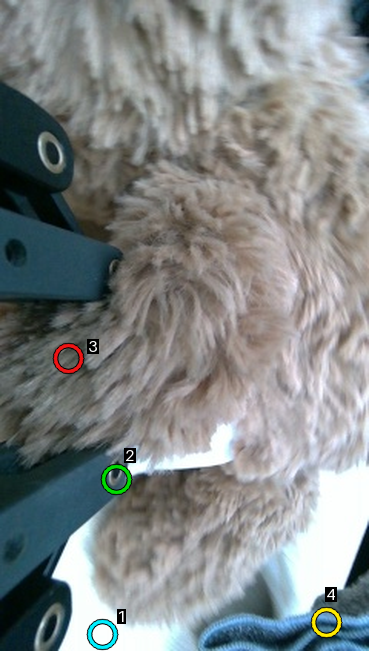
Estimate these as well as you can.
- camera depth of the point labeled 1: 17 cm
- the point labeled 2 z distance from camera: 7 cm
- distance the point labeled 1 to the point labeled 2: 16 cm
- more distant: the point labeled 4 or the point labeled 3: the point labeled 4
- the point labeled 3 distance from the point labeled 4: 22 cm
